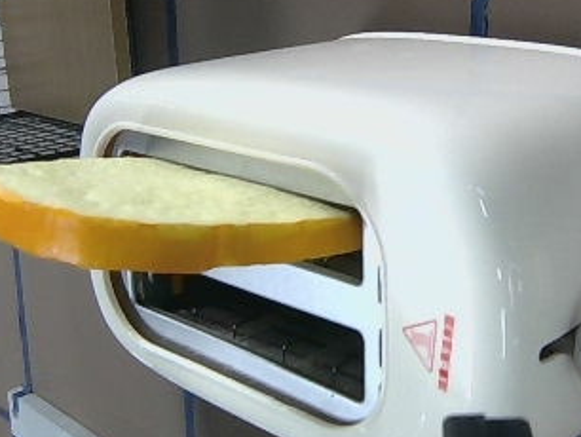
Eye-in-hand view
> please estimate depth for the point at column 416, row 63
34.7 cm
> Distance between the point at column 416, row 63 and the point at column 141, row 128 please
10.9 cm
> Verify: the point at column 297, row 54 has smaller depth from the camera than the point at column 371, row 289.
no
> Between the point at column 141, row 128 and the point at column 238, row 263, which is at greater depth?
the point at column 141, row 128
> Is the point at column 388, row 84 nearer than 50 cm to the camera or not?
yes
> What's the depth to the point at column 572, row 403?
26.6 cm
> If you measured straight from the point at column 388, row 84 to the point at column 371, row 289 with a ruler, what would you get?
7.4 cm
